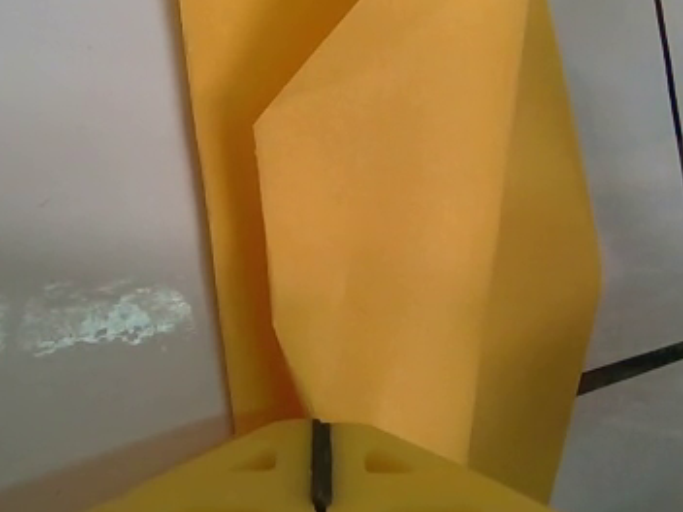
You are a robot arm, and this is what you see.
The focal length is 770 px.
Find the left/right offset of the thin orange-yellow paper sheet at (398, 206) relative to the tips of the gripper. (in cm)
1.1 centimeters right
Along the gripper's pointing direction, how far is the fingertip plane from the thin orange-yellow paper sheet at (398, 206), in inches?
about 1.1 inches
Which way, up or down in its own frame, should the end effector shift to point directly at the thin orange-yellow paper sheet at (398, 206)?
up
